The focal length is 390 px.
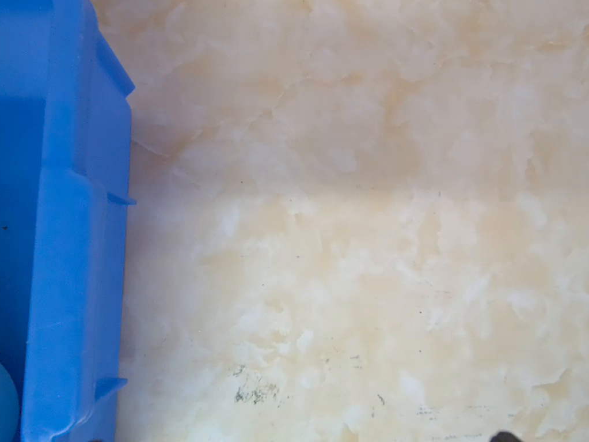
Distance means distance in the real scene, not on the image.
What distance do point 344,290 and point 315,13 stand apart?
0.172m

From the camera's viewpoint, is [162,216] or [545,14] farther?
[545,14]

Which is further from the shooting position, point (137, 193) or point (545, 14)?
point (545, 14)

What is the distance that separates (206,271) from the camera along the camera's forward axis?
0.788ft

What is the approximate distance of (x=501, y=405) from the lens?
24.0 centimetres

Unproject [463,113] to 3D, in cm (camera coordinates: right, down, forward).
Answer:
(11.3, -6.7, 26.0)

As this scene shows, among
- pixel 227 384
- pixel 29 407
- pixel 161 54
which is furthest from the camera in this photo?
pixel 161 54

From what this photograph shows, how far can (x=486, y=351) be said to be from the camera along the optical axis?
0.798 feet

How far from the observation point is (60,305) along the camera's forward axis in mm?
142

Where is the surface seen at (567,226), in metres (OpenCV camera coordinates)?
(0.181, 0.004, 0.255)

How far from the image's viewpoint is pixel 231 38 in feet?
0.848

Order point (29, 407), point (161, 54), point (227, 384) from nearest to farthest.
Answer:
point (29, 407) < point (227, 384) < point (161, 54)

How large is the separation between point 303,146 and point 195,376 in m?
0.150

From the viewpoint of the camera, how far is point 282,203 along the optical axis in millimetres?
247

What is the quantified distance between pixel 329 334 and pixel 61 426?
14.7 centimetres

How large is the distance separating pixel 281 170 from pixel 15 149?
0.162 metres

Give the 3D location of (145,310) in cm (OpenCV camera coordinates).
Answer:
(-9.1, 5.2, 23.6)

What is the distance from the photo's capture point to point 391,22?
0.870 ft

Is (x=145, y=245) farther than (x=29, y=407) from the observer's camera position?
Yes

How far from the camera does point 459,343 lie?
0.243m

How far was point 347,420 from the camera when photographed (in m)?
0.234

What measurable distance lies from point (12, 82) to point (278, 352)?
0.701ft

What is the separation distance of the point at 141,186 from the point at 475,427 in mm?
253
